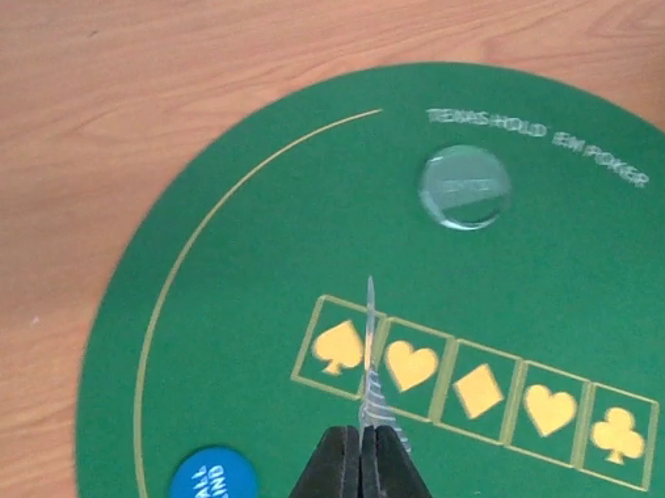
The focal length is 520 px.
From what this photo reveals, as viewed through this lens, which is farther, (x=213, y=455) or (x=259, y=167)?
(x=259, y=167)

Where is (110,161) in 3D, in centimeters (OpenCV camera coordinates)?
(-15.3, -6.0, 36.1)

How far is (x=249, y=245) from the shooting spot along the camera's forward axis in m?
0.340

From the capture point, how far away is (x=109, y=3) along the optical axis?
40.6 cm

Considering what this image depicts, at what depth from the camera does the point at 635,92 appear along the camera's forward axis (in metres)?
0.393

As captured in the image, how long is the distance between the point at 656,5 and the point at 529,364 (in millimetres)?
328

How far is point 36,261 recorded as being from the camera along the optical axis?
0.336 m

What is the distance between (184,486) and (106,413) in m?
0.064

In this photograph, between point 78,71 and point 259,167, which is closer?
point 259,167

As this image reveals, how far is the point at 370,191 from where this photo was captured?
0.355m

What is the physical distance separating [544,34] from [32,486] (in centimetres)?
47.4

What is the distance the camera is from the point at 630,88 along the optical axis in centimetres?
39.4

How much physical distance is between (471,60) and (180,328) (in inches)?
11.45

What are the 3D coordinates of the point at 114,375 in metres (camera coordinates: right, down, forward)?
(-0.132, 0.077, 0.311)

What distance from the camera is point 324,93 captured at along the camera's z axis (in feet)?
1.251

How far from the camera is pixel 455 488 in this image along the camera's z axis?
0.293 m

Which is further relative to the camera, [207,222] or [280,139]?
[280,139]

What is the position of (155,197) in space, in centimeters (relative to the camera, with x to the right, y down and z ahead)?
(-11.9, -3.5, 35.2)

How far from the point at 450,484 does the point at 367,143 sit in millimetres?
230

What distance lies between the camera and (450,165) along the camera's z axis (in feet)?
1.167

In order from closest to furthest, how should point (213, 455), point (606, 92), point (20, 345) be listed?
1. point (213, 455)
2. point (20, 345)
3. point (606, 92)

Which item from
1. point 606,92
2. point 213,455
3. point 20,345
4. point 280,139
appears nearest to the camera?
point 213,455

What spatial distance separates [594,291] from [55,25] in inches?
17.14
